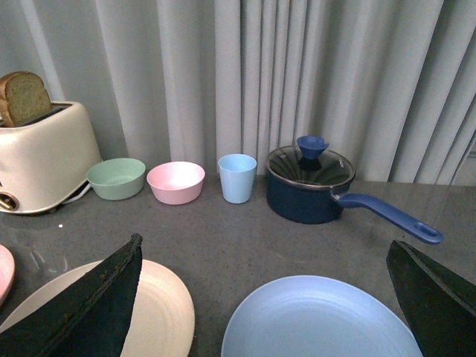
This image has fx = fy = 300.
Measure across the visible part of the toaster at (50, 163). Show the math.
Real size ≈ 19.9 cm
Edges: (50, 110), (50, 210)
Size in the image = 210 - 110 = 100 px
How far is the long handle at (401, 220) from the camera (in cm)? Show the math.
Real size ≈ 16.1 cm
Edges: (342, 195), (443, 238)
Size in the image = √((443 - 342)² + (238 - 195)²) = 110 px
Distance = focal length · real size / size in the image = 300 · 16.1 / 110 = 43.9 cm
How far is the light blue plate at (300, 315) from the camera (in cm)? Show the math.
Real size ≈ 19.4 cm
Edges: (232, 316), (396, 316)
Size in the image = 396 - 232 = 164 px
Distance = focal length · real size / size in the image = 300 · 19.4 / 164 = 35.5 cm
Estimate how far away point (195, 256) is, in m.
0.47
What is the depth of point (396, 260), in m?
0.10
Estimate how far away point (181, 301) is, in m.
0.37
